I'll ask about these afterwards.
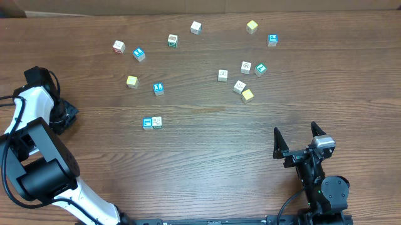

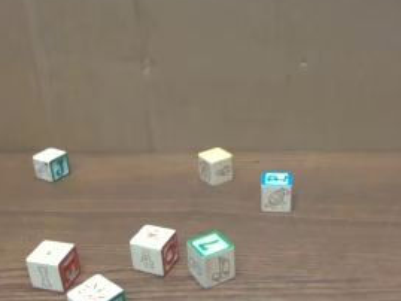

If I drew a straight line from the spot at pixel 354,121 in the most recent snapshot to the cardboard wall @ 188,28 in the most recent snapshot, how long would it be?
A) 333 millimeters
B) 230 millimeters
B) 230 millimeters
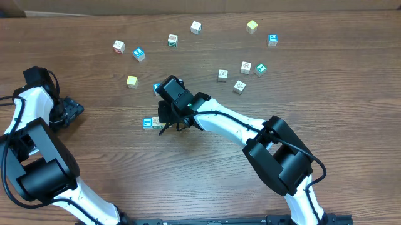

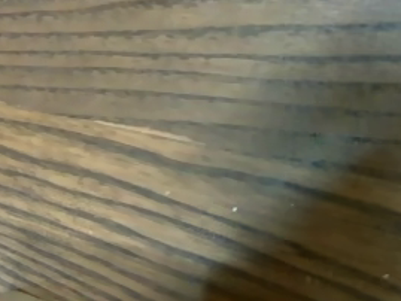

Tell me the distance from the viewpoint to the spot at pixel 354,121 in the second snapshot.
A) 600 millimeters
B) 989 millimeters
A) 600 millimeters
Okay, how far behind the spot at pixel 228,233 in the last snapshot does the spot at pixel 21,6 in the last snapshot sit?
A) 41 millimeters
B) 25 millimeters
B) 25 millimeters
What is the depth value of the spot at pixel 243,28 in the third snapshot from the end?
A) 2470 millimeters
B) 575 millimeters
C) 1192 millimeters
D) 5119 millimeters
B) 575 millimeters
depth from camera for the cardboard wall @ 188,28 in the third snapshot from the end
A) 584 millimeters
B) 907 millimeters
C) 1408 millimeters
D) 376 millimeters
A) 584 millimeters
